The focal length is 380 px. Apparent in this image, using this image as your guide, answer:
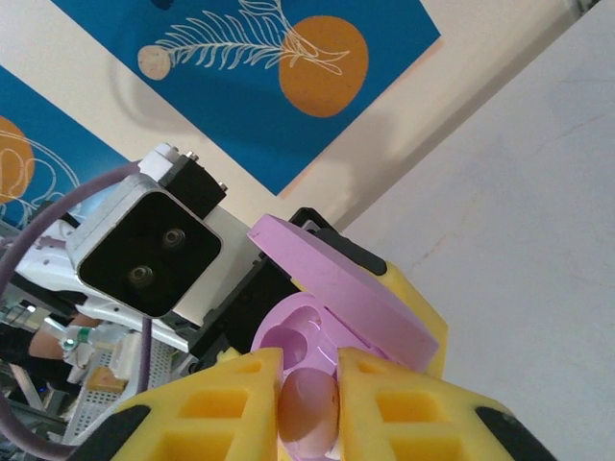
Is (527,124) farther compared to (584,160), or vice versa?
(527,124)

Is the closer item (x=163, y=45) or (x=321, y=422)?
(x=321, y=422)

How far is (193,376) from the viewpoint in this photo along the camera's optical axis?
75mm

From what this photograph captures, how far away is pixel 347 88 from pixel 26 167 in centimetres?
56.0

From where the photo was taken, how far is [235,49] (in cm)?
60.3

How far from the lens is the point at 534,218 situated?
1.533 ft

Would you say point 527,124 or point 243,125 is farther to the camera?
point 243,125

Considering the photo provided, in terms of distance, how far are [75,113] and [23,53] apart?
0.099m

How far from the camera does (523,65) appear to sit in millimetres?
717

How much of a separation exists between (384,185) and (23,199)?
2.185 feet

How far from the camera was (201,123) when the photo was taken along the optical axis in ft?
2.122

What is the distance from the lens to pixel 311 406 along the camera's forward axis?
0.082 meters

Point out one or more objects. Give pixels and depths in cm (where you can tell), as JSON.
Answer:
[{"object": "open pink charging case", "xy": [293, 341]}, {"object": "pinkish earbud", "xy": [307, 415], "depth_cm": 8.1}]

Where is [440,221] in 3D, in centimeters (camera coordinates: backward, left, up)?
(-57.8, -20.7, 1.4)

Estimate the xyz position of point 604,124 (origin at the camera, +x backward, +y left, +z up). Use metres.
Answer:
(-0.478, -0.383, 0.136)

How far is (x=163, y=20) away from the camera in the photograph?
0.564 metres

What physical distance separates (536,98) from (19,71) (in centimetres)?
79.2

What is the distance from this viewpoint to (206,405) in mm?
71
